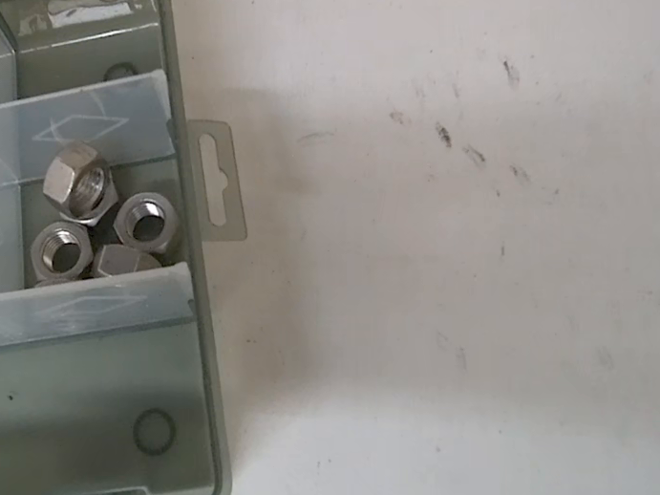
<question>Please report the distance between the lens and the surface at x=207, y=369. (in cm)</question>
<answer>Estimated at 19.5 cm.</answer>
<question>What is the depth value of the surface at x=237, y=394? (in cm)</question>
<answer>Approximately 23.4 cm.</answer>
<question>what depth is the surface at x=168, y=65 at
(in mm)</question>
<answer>That's 223 mm.</answer>
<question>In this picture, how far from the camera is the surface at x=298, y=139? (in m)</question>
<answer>It's 0.270 m away.</answer>
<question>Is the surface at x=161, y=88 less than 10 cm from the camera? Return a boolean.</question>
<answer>false</answer>
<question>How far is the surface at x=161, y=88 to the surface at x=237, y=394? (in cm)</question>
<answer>That's roughly 10.5 cm.</answer>
